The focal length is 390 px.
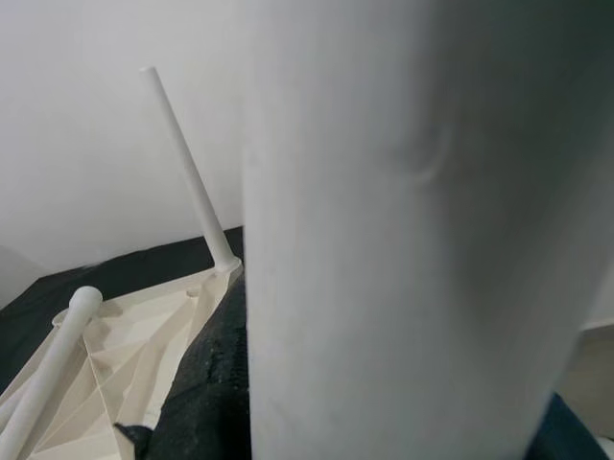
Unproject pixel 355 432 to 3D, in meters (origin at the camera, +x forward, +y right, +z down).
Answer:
(0.063, 0.007, 0.034)

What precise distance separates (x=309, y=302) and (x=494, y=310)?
2.9 cm

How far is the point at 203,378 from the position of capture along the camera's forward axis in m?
0.064

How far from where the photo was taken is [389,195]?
6.3cm

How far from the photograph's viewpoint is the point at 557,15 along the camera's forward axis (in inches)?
2.24

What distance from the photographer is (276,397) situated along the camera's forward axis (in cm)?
6.8

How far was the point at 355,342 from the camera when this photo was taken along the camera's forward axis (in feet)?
0.201

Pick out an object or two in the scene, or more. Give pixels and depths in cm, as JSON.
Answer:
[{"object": "leg", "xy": [413, 231], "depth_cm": 6.1}]

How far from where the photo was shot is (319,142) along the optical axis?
0.245ft

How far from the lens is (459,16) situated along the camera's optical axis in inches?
2.41

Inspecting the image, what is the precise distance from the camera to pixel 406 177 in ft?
0.204

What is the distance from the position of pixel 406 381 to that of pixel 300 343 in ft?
0.059

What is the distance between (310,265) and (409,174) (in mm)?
22

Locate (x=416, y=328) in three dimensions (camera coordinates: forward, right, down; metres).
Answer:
(0.060, 0.016, 0.016)

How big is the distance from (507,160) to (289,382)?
0.051 m
